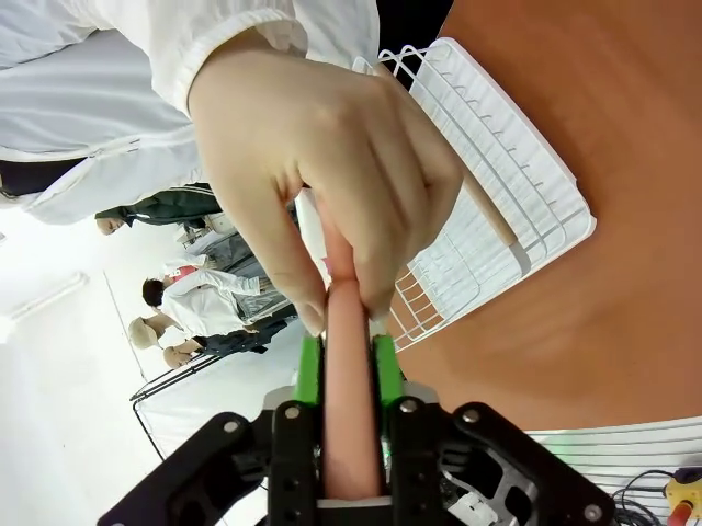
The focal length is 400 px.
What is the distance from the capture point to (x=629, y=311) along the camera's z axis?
1.310 feet

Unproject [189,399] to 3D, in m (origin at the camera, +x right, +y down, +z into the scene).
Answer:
(-1.301, 1.030, 2.891)

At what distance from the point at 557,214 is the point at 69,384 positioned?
5.031m

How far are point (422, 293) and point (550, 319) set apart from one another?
0.324m

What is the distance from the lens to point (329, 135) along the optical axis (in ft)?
0.526

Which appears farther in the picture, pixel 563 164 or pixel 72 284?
pixel 72 284

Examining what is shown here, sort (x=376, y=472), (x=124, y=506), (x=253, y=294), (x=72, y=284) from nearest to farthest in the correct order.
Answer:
(x=124, y=506)
(x=376, y=472)
(x=253, y=294)
(x=72, y=284)

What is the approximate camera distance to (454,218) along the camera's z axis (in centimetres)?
63.1

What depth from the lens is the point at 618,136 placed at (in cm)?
32.7

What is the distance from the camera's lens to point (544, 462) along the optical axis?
0.266 feet

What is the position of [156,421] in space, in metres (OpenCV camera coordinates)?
(-1.571, 1.211, 2.774)

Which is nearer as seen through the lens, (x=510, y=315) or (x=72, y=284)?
(x=510, y=315)

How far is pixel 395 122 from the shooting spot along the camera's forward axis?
0.174 meters

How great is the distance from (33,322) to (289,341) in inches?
140.27

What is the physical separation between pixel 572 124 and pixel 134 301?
4926mm

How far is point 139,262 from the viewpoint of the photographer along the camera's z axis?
178.85 inches

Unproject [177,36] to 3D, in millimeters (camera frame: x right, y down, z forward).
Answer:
(-103, -138, 190)

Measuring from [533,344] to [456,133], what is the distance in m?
0.349

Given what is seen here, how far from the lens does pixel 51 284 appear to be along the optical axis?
13.139 ft

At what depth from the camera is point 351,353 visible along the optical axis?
0.445 feet

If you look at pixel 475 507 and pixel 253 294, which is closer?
pixel 475 507

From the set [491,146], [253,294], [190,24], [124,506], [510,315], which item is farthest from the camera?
[253,294]

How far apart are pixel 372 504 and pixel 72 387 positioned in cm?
505.2
